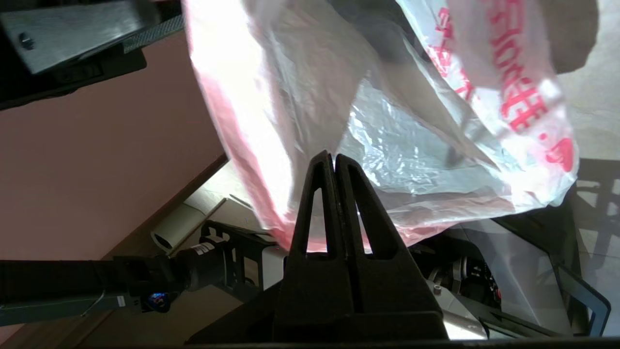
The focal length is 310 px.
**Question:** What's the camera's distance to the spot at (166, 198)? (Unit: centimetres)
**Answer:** 75.1

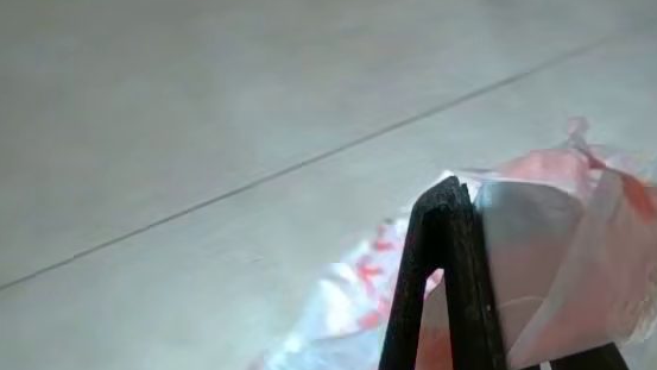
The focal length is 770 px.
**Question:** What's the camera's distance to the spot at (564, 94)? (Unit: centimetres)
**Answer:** 73.0

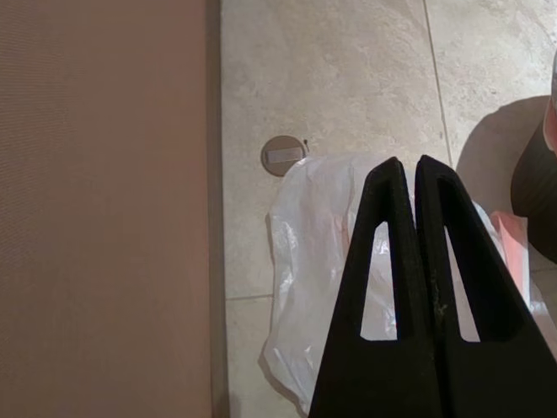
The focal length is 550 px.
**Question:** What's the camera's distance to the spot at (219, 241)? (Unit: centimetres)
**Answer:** 68.4

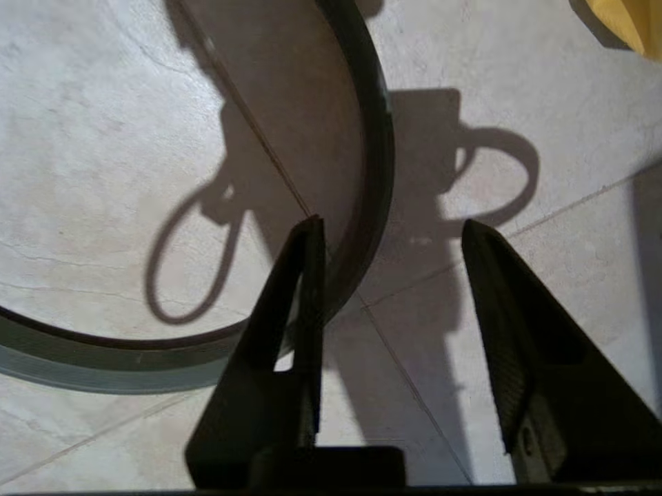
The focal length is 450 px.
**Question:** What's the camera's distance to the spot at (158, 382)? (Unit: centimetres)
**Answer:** 26.8

